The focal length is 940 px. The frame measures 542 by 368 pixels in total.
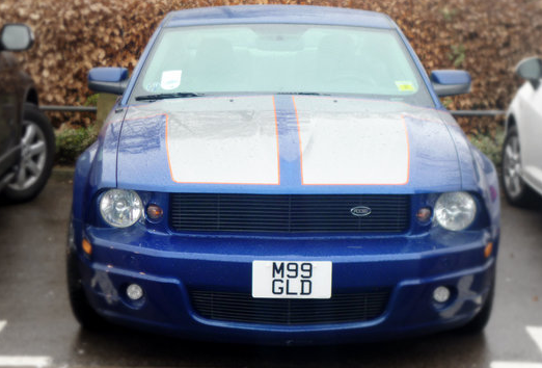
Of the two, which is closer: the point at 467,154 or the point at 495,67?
the point at 467,154

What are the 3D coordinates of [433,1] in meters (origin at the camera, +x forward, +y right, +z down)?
(9.58, 1.66, -1.86)

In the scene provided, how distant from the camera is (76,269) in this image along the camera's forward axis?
4070 millimetres

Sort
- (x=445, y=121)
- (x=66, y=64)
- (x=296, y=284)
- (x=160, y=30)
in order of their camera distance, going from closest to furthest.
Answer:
(x=296, y=284) < (x=445, y=121) < (x=160, y=30) < (x=66, y=64)

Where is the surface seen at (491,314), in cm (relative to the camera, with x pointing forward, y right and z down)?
(480, 113, 67)

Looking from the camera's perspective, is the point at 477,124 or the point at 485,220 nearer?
the point at 485,220

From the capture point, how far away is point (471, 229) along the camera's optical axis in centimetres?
399

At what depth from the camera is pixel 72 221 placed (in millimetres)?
4084

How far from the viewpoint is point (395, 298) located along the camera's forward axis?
3787 millimetres

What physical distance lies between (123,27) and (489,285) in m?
5.99

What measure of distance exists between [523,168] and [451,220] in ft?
10.8

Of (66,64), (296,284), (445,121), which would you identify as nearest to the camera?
(296,284)

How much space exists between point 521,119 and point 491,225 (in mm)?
3271

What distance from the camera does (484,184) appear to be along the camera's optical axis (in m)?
4.08

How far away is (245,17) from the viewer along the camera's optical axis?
17.9 ft

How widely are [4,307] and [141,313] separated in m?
1.35

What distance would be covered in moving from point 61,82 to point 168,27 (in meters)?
4.16

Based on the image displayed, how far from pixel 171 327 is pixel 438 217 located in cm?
121

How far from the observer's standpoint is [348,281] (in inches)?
146

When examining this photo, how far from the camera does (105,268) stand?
387 cm

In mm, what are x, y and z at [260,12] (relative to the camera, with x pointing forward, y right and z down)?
(5596, -65, -1019)

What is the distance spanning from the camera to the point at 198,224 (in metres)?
3.83

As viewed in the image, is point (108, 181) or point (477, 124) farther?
point (477, 124)
